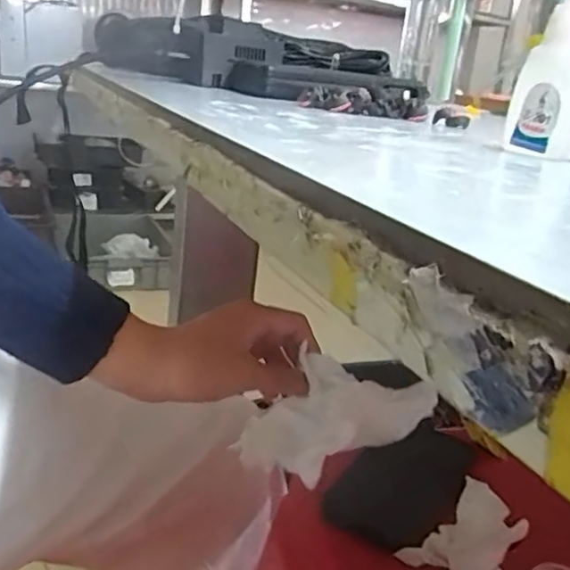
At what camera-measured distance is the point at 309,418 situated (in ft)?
1.29

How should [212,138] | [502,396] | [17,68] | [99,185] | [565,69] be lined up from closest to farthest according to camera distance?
[502,396]
[212,138]
[565,69]
[17,68]
[99,185]

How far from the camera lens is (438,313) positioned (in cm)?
11.1

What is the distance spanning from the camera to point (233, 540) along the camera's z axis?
1.958ft

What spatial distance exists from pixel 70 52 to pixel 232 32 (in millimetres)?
2015

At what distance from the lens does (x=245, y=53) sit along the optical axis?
0.52m

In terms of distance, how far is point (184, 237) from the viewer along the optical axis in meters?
0.73

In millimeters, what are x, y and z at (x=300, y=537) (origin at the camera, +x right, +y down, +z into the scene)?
(11, 190, 470)

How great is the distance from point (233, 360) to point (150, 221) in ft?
7.10

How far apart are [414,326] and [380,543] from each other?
35.7 cm

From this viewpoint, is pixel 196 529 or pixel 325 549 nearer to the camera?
pixel 325 549

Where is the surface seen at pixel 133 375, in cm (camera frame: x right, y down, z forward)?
(-9.4, 5.6, 38.2)

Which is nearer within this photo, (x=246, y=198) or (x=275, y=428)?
(x=246, y=198)

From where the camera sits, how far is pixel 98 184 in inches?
99.16

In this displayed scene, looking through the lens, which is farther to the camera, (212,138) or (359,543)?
(359,543)

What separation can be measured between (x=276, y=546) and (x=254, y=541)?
14.2 centimetres

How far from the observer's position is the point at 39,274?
0.34 metres

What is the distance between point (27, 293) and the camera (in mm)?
343

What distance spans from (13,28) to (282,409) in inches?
84.74

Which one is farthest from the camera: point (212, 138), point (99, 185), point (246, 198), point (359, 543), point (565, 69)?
point (99, 185)

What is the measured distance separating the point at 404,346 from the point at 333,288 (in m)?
0.03

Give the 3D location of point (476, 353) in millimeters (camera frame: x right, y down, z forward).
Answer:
(32, 11, 102)

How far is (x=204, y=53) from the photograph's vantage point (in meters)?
0.53
